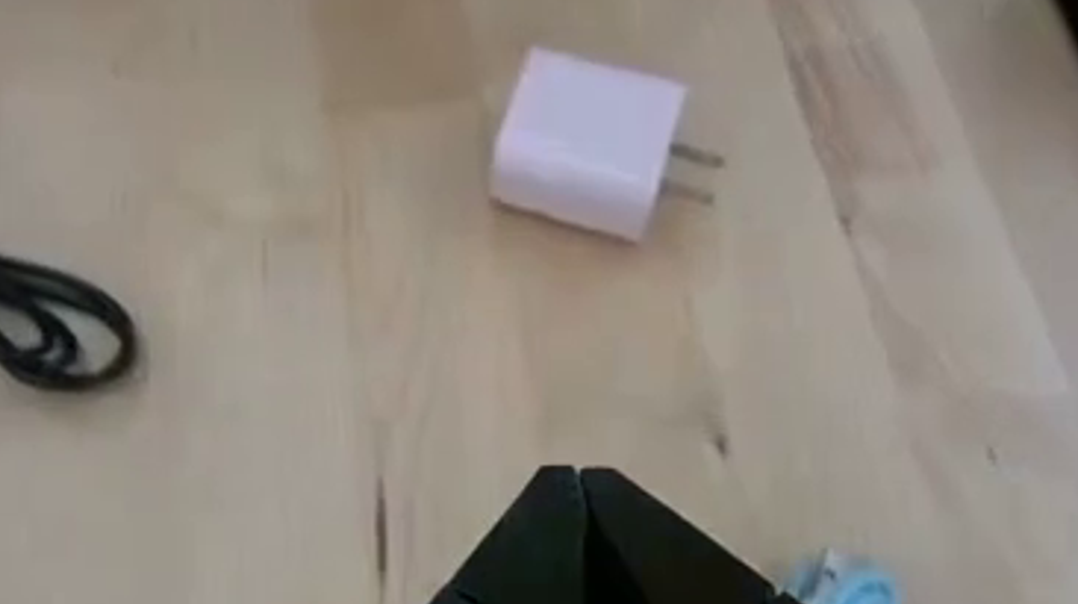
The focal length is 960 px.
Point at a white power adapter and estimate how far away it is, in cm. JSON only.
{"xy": [587, 131], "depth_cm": 24.5}
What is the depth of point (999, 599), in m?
0.224
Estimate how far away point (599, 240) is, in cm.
26.1
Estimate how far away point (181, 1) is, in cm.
29.2
